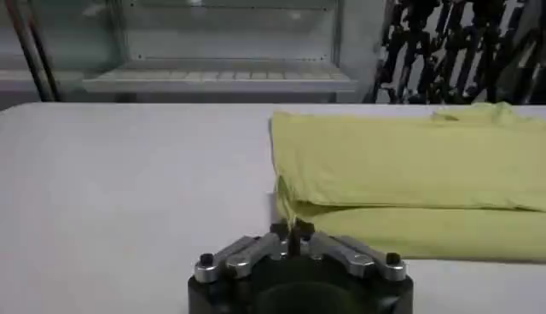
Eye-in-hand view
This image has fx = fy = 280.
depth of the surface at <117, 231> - 206 mm
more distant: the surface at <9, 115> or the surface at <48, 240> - The surface at <9, 115>
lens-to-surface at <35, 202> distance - 232 mm
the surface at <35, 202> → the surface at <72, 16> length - 870 mm
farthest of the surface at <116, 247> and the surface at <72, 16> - The surface at <72, 16>
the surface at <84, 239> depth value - 199 mm
